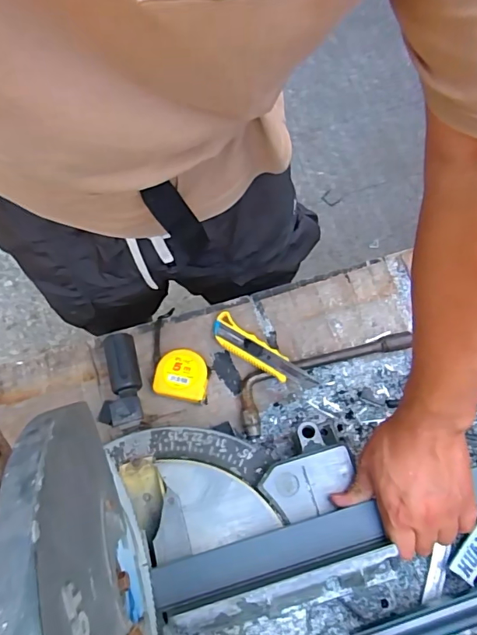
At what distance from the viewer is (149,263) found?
628 mm

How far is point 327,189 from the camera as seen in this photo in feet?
5.102

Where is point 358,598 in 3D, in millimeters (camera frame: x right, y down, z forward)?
(137, 321, 506)

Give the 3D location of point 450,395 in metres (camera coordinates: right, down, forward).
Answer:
(0.183, 0.067, 0.389)

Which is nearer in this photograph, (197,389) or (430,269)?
(430,269)

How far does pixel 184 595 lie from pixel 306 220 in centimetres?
58.8

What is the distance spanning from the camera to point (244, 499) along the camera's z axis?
1.627 feet

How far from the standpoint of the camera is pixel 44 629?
210mm

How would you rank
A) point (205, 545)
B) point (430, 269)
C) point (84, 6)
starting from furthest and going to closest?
point (205, 545) > point (430, 269) > point (84, 6)

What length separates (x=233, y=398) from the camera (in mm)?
616

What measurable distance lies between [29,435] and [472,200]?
1.075 ft

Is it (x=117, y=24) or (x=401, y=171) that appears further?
(x=401, y=171)

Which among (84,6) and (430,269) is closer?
(84,6)

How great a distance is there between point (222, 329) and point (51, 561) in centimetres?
43.0

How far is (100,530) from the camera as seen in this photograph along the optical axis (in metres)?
0.309

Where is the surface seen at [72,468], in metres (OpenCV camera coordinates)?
(-0.109, 0.100, 0.299)

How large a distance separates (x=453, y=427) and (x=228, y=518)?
9.79 inches

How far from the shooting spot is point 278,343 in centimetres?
64.6

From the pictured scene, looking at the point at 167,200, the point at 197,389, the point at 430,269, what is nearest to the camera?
the point at 430,269

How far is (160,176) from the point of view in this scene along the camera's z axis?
1.262 ft

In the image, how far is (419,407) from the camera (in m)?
0.410

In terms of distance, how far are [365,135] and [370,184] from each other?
0.724 ft

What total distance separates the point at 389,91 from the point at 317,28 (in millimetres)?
1784
